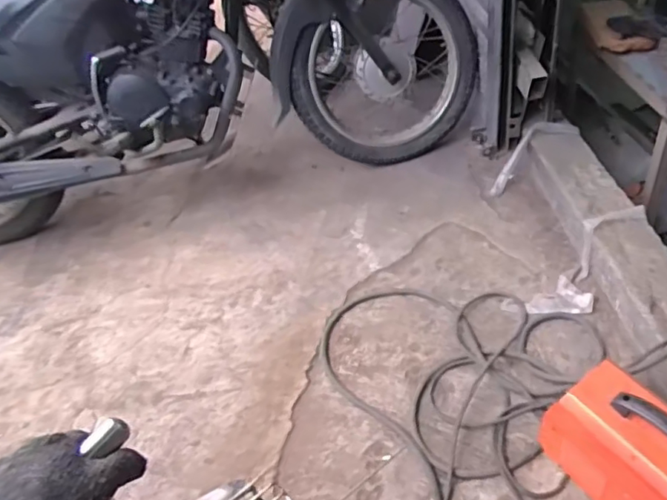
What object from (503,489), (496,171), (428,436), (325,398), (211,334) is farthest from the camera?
(496,171)

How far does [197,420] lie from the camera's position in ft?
4.193

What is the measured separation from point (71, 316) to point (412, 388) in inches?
38.95

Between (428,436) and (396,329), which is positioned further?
(396,329)

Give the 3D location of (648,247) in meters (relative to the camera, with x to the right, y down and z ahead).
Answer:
(0.734, -0.005, 1.185)

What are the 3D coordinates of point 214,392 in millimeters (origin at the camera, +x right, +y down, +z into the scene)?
(-256, 324, 1320)

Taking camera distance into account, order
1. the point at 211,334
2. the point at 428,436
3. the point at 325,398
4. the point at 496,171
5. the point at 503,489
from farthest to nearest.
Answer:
the point at 496,171, the point at 211,334, the point at 325,398, the point at 428,436, the point at 503,489

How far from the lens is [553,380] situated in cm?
112.3

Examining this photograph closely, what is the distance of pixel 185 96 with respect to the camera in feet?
5.375

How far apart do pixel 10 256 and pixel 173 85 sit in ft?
2.539

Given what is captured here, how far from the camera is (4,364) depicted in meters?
1.561

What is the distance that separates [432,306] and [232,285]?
0.563 m

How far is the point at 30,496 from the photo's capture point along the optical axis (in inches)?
16.92

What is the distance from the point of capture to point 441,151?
5.901 ft

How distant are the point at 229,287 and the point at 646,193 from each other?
3.952 ft

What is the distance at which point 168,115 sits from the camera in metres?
1.594

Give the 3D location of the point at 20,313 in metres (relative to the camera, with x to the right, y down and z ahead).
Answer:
(-0.832, 0.175, 1.690)

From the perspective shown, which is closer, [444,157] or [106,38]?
[106,38]

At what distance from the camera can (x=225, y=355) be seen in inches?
54.76

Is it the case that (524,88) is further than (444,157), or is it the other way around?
(444,157)

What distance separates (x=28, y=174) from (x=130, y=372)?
68.5cm

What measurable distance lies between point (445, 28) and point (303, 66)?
1.468 feet

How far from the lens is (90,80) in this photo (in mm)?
1551
